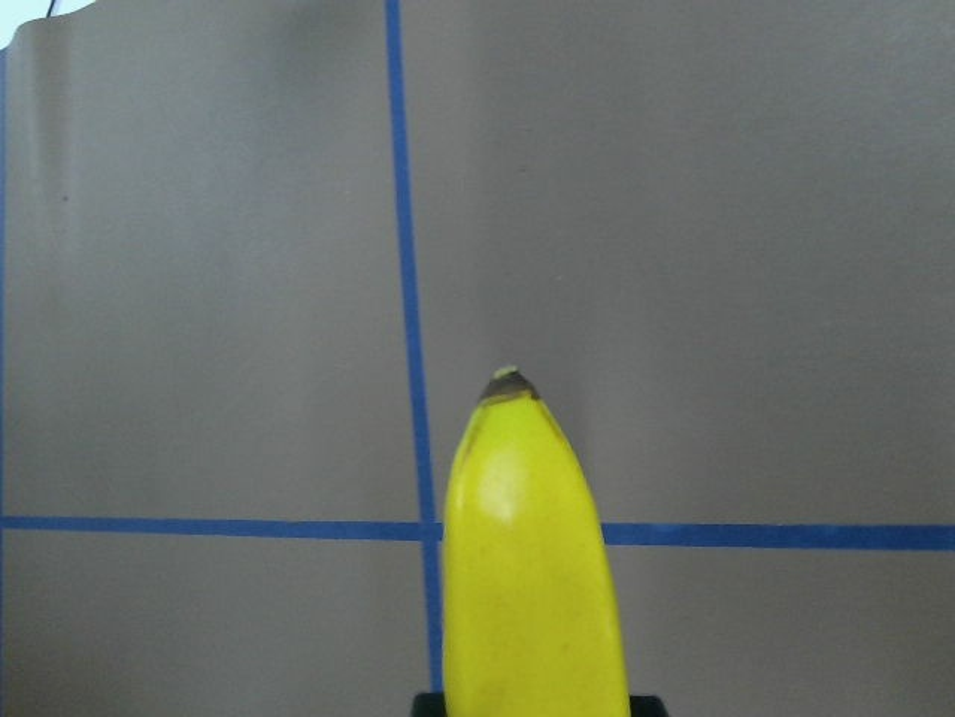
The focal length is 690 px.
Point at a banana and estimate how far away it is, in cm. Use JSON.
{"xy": [531, 620], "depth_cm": 13.7}
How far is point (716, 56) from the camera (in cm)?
32.0
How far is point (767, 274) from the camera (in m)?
0.304
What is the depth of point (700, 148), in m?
0.320
